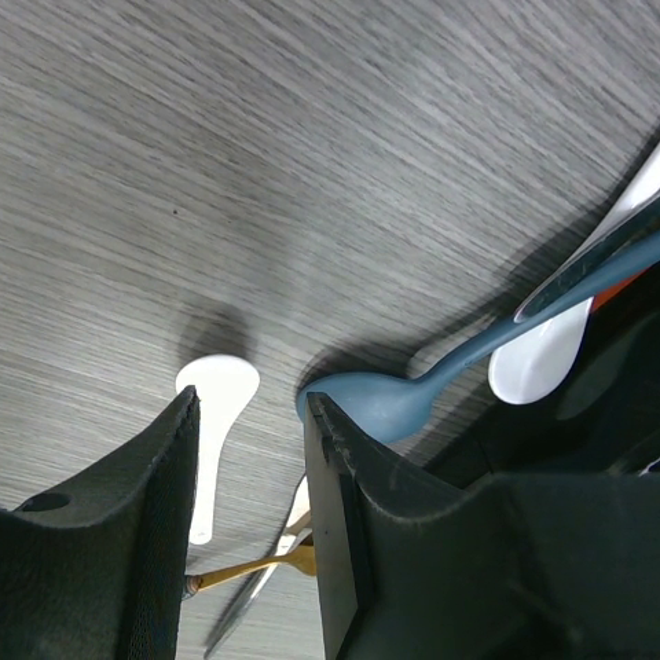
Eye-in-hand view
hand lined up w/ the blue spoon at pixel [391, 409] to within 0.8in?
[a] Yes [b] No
b
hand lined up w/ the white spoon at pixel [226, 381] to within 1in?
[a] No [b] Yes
b
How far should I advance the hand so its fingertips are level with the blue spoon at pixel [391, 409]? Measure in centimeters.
0.7cm
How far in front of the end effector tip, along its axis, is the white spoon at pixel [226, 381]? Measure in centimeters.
1.4cm
